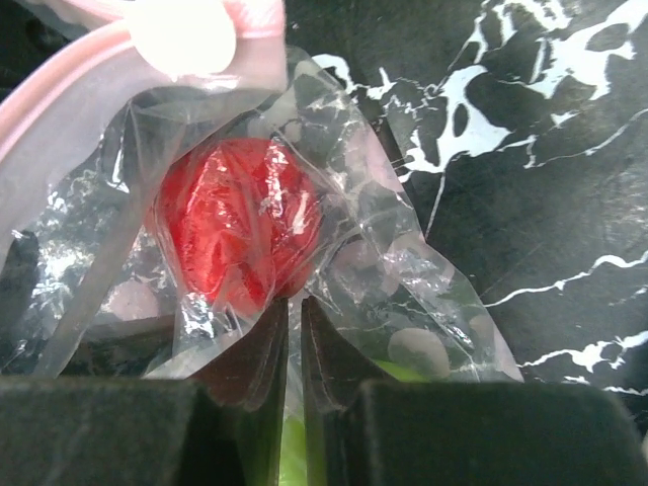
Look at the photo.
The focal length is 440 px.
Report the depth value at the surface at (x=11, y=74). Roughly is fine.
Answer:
9 centimeters
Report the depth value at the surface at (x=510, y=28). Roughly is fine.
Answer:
13 centimeters
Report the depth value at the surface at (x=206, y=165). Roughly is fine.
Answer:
13 centimeters
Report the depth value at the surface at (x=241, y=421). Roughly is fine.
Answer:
6 centimeters
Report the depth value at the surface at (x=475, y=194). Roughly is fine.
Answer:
15 centimeters
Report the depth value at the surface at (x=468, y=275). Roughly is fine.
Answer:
16 centimeters
